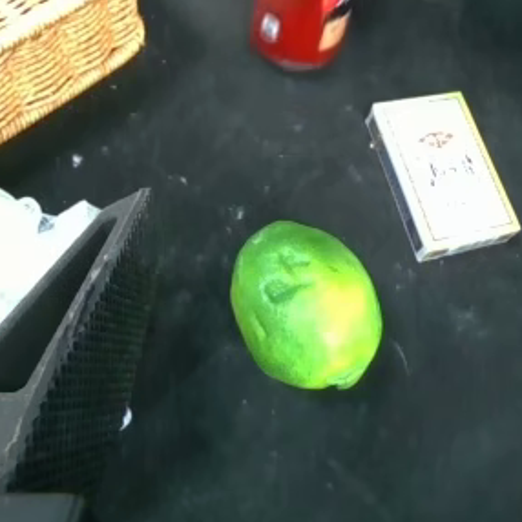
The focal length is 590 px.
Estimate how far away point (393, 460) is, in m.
0.288
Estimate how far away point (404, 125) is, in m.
0.352
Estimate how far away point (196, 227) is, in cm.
31.4
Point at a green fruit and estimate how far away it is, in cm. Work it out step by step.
Position in the image: (303, 305)
Opposite edges: (306, 225), (306, 387)
Size in pixels = 387 - 225 = 162 px
True size ≈ 7.3 cm
Depth = focal length × true size / size in pixels = 590 × 7.3 / 162 = 26.6 cm
